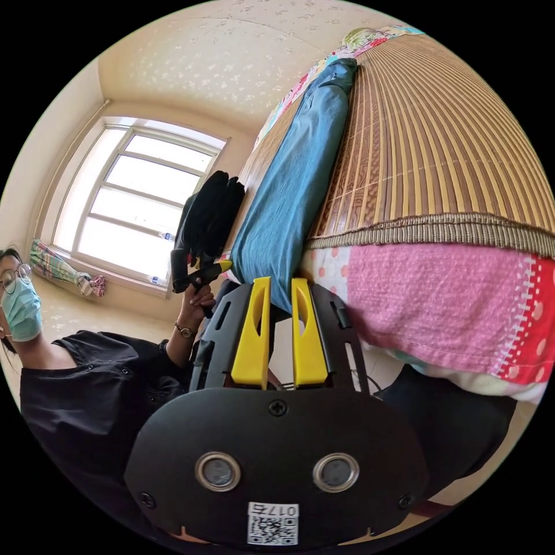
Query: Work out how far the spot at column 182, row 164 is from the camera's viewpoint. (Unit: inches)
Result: The camera is 64.3 inches from the spot at column 182, row 164.
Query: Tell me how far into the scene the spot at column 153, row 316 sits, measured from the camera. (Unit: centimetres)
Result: 166.8 centimetres or so.
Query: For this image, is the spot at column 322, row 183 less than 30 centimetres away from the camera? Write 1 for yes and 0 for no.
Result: 1
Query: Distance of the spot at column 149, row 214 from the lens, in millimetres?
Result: The spot at column 149, row 214 sits about 1568 millimetres away.
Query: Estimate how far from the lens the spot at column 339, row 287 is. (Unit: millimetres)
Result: The spot at column 339, row 287 sits about 136 millimetres away.
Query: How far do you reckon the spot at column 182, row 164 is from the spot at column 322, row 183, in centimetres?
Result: Somewhere around 252.1 centimetres.
